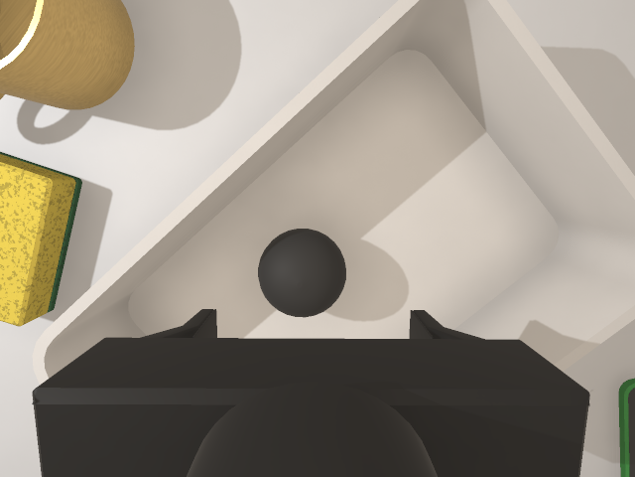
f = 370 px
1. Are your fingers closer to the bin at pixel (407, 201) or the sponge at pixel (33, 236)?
The bin sits closer.
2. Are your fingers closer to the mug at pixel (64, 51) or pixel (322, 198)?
Pixel (322, 198) sits closer.
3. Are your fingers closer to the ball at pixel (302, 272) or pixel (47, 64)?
The ball at pixel (302, 272) sits closer.
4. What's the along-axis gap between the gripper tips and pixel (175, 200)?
Pixel (175, 200) is 11.1cm ahead.
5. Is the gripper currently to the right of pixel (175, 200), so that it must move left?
yes
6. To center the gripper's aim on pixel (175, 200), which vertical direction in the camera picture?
Up.
